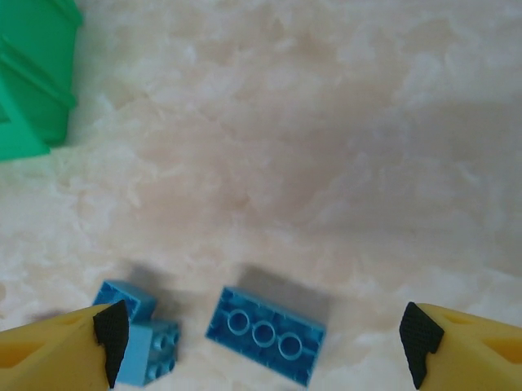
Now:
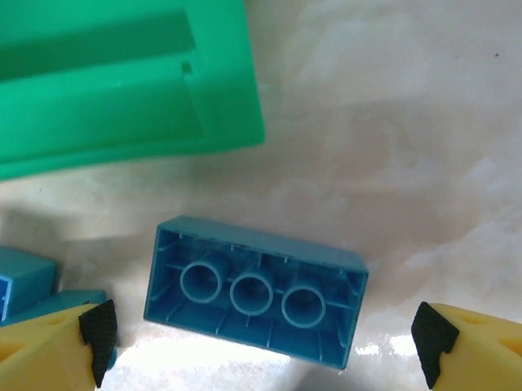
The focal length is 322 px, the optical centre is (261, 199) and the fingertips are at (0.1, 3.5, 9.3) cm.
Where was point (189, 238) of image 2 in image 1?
[238, 296]
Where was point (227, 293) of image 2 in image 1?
[251, 332]
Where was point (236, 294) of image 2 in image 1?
[256, 333]
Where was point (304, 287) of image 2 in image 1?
[293, 335]
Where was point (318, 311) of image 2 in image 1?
[298, 352]
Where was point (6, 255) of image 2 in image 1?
[135, 288]
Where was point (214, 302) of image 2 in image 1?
[242, 338]
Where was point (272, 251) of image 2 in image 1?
[279, 311]
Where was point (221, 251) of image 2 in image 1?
[252, 308]
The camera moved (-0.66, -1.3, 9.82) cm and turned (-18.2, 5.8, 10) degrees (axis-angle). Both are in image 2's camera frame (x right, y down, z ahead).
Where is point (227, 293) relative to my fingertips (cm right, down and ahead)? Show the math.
In image 1: (251, 332)
Lens distortion: small
Without the rotation = (251, 332) rotated by (18.2, -5.8, -10) degrees = (233, 226)
Shift in y = 226 - 293 = -67 px
Pixels from centre = 226 - 199 = 27 px
Depth = (focal length × move down - pixels from centre × move ahead) / shift = (322 × (-1.3) - 27 × 9.82) / (-67) = (-418.6 - 265.14) / (-67) = -683.74 / (-67) = 10.2 cm
Right of the camera = (x - centre x) × depth / focal length = (227 - 261) × 10.2 / 322 = -1.1 cm
Down from the camera = (y - centre y) × depth / focal length = (293 - 199) × 10.2 / 322 = 3.0 cm
From the fingertips = (right, down, depth) - fingertips = (-1.1, 3.0, 10.2) - (0.1, 3.5, 9.3) = (-1.2, -0.5, 0.9) cm
If I closed now, would that point be between the fingertips? maybe
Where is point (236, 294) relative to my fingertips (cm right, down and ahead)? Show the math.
In image 1: (256, 333)
Lens distortion: small
Without the rotation = (256, 333) rotated by (18.2, -5.8, -10) degrees = (238, 226)
Shift in y = 226 - 294 = -68 px
Pixels from centre = 226 - 199 = 27 px
Depth = (focal length × move down - pixels from centre × move ahead) / shift = (322 × (-1.3) - 27 × 9.82) / (-68) = (-418.6 - 265.14) / (-68) = -683.74 / (-68) = 10.1 cm
Right of the camera = (x - centre x) × depth / focal length = (236 - 261) × 10.1 / 322 = -0.8 cm
Down from the camera = (y - centre y) × depth / focal length = (294 - 199) × 10.1 / 322 = 3.0 cm
From the fingertips = (right, down, depth) - fingertips = (-0.8, 3.0, 10.1) - (0.1, 3.5, 9.3) = (-0.9, -0.5, 0.8) cm
If I closed now, would that point be between the fingertips? maybe
